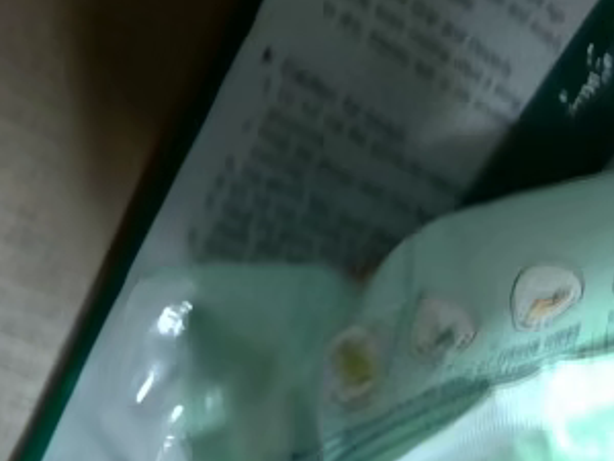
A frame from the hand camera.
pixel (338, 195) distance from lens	0.12 m.
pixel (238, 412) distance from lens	0.12 m.
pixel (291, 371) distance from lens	0.12 m.
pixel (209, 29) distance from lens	0.12 m.
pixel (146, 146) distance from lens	0.12 m.
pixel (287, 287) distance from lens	0.13 m.
